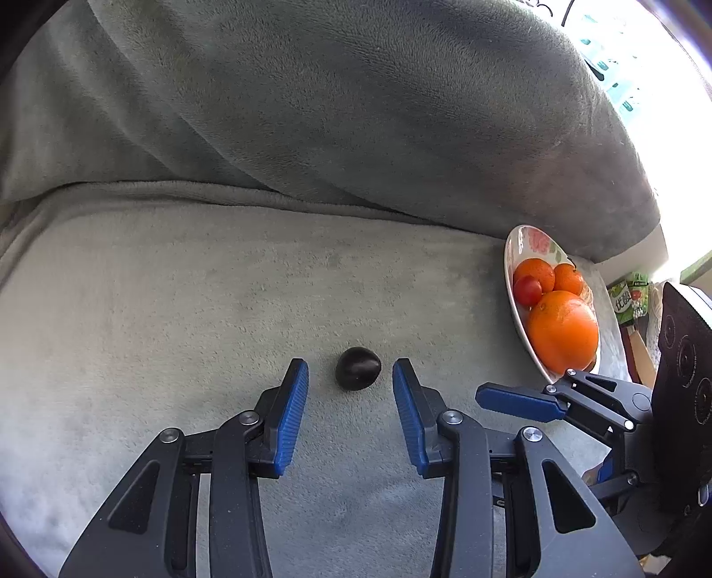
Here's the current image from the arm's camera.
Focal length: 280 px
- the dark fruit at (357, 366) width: 0.022m.
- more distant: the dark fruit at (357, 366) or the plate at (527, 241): The plate.
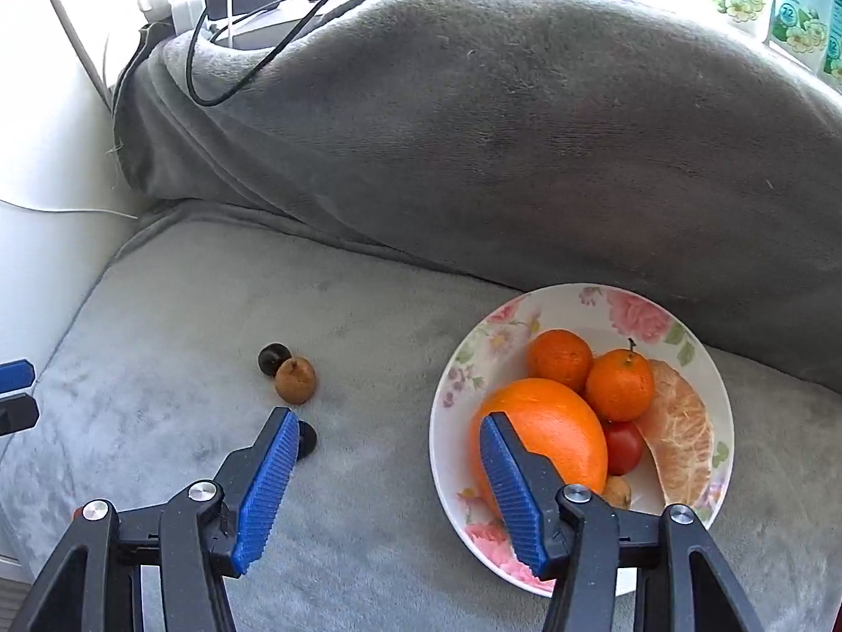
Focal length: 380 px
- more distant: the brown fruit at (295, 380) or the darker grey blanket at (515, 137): The brown fruit.
